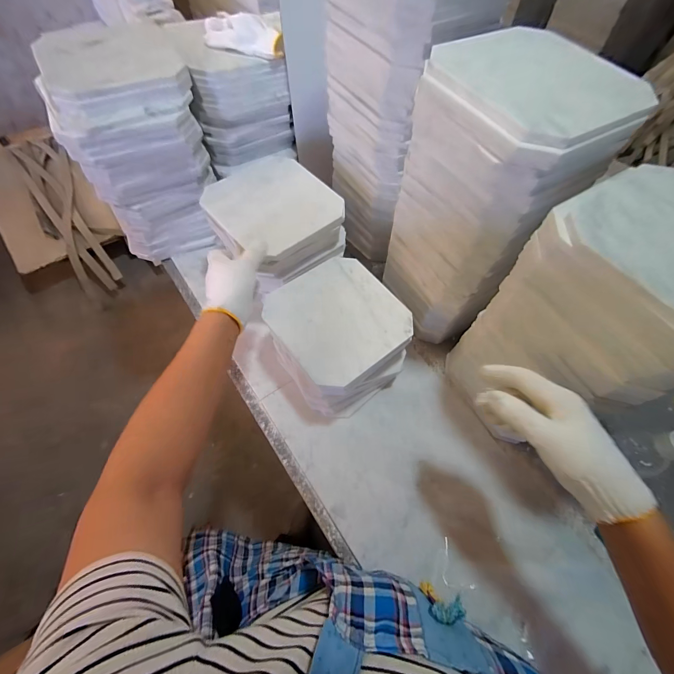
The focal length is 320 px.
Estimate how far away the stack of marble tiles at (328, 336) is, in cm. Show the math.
Edge pixels: (304, 273), (378, 389)
Real size ≈ 24.0 cm
Apparent size = √((378 - 304)² + (389 - 273)²) = 138 px
Depth = focal length × real size / apparent size = 320 × 24.0 / 138 = 55.7 cm
